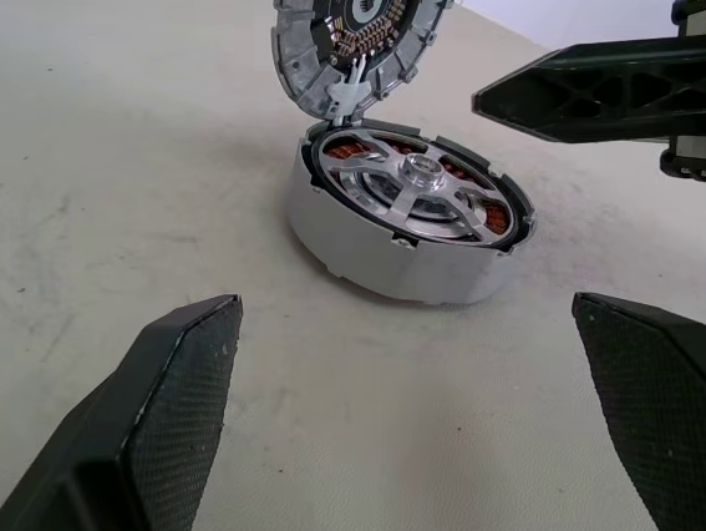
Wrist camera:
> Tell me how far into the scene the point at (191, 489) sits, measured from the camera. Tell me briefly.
The range from the camera to the point at (191, 489) is 74 mm.
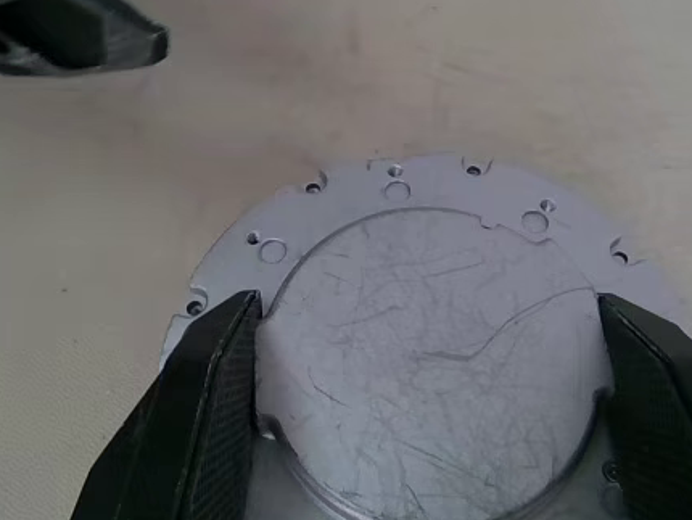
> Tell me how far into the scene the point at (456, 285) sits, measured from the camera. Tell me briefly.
The range from the camera to the point at (456, 285) is 103 mm.
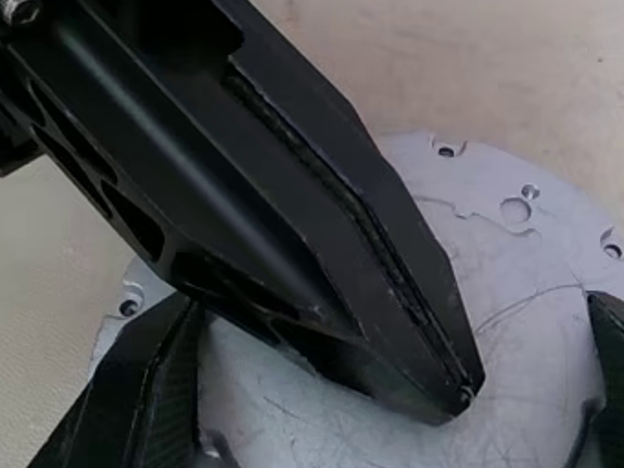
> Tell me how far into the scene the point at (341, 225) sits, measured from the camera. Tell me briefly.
The range from the camera to the point at (341, 225) is 83 mm.
